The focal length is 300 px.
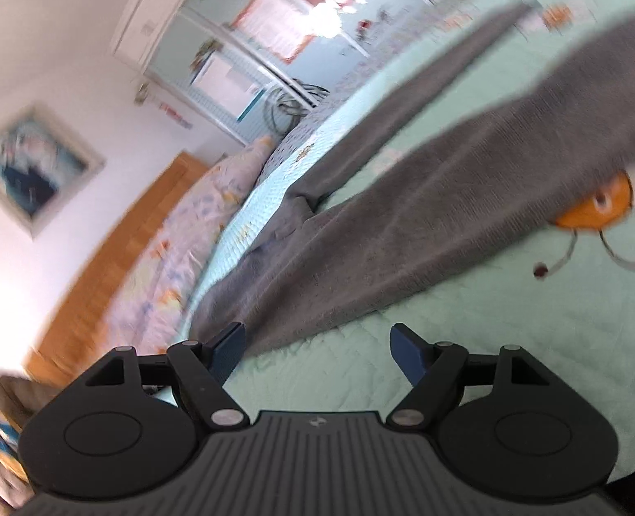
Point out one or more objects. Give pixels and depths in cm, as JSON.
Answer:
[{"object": "patterned pillow", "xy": [174, 250], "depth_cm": 110.5}, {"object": "wooden headboard", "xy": [113, 250], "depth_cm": 137.2}]

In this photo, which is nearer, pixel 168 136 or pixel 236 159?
pixel 236 159

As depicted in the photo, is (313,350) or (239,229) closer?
(313,350)

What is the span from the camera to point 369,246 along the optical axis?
260 millimetres

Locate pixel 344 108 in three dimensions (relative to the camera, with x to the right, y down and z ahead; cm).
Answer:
(7.8, -43.1, 81.3)

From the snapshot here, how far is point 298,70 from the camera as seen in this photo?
2.224 m

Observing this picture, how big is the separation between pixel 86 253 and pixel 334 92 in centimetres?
158.8

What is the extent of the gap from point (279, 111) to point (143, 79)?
1354 millimetres

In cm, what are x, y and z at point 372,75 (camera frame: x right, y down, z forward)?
(18.2, -60.2, 87.4)

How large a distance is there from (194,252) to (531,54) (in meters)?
1.133

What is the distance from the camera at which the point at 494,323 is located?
138 millimetres

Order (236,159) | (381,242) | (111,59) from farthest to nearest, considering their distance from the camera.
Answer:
(111,59), (236,159), (381,242)

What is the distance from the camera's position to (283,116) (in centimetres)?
251.9

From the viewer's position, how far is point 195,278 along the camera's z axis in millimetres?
1043

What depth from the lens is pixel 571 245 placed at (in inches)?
4.63

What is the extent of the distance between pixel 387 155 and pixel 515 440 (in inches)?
14.71

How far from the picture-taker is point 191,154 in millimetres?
2027

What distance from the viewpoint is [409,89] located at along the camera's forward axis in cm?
41.2
